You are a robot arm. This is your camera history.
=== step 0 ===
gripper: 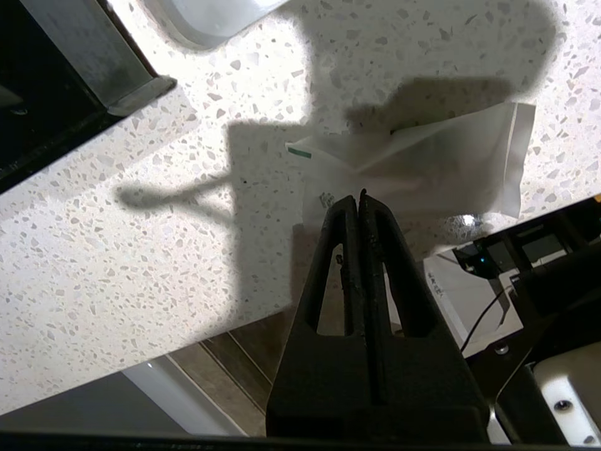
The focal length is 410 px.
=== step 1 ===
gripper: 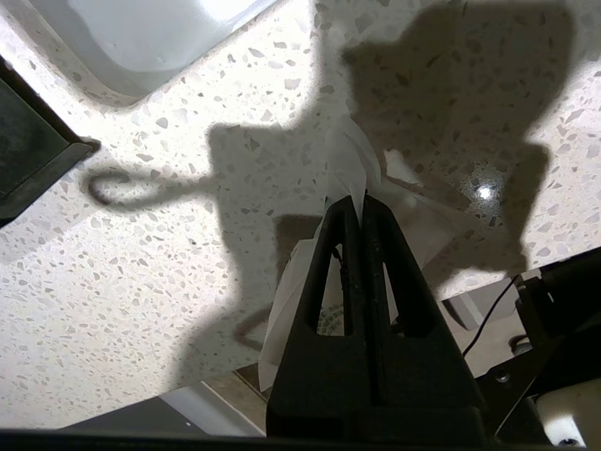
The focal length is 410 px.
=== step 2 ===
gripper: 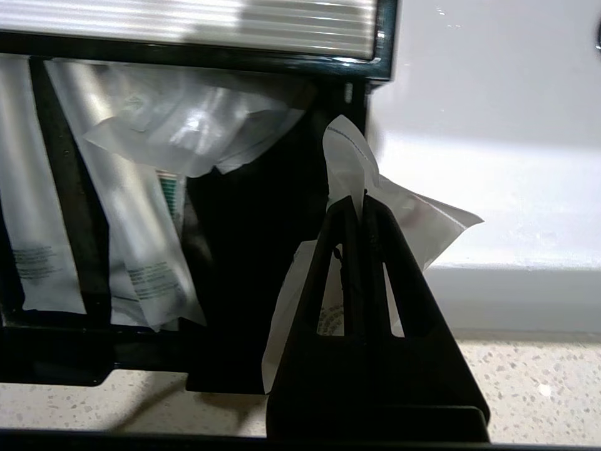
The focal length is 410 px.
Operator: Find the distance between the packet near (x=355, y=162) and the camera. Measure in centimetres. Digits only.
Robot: 13.5
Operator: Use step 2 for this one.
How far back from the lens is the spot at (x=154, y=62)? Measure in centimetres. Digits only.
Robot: 15.9
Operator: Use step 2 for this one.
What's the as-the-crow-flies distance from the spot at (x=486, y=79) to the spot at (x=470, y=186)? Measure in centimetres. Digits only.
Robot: 9.5
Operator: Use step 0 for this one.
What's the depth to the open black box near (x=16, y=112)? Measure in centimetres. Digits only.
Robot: 18.5
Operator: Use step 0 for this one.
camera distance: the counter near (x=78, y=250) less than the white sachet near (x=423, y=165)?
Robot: No.
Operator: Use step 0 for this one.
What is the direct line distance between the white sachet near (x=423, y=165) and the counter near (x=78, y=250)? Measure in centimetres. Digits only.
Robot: 18.5
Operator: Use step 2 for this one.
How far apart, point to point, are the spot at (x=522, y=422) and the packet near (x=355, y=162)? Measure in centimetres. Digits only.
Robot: 23.7
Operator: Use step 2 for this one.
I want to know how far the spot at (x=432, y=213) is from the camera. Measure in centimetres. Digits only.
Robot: 14.2
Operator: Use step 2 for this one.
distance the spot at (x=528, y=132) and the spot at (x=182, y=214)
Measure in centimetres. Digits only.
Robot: 31.7
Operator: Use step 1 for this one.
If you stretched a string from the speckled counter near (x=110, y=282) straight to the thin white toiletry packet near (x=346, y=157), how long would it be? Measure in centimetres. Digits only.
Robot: 12.8
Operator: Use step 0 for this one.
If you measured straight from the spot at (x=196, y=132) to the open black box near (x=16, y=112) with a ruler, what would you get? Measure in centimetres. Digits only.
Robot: 8.0
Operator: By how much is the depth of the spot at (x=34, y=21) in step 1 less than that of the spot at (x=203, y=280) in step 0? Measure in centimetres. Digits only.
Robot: 8.5
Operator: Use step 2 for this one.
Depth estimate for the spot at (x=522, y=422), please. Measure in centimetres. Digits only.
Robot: 26.0
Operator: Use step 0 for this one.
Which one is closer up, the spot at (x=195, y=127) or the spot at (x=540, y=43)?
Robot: spot at (x=540, y=43)
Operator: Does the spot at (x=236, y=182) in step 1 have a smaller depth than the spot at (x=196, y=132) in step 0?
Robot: Yes.
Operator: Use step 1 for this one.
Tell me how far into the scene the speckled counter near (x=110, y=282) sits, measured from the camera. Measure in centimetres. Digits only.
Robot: 19.2
